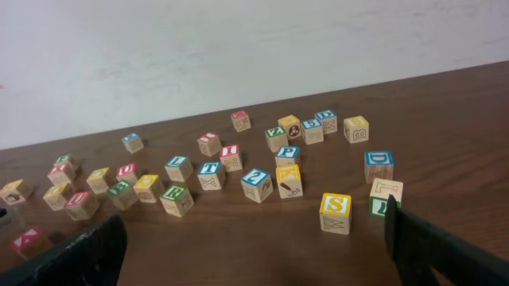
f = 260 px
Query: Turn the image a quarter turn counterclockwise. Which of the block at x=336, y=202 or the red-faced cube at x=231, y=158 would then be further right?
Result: the block
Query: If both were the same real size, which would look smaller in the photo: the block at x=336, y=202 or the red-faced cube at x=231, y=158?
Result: the red-faced cube
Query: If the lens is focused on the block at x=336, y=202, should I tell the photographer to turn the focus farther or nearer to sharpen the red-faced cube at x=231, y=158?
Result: farther
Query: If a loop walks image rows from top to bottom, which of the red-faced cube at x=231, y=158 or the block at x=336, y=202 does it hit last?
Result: the block
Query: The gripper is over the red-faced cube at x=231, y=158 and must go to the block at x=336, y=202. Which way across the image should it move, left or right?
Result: right
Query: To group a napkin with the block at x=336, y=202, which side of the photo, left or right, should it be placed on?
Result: right
